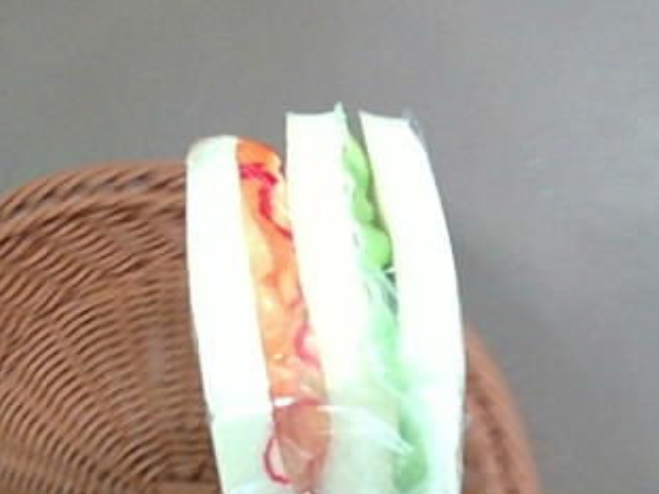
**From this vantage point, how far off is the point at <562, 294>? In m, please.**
Relative to the camera, the point at <562, 294> sits at a depth of 0.343 metres.

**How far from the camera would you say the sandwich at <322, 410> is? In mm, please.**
Looking through the camera, the sandwich at <322, 410> is about 129 millimetres away.

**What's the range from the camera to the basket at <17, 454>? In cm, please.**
The range from the camera to the basket at <17, 454> is 37.4 centimetres.

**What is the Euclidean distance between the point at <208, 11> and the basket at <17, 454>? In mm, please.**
A string stretched from the point at <208, 11> to the basket at <17, 454> would measure 213 millimetres.

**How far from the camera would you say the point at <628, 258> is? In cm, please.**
Along the camera's viewing axis, the point at <628, 258> is 33.7 centimetres out.

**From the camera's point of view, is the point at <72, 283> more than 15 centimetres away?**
yes

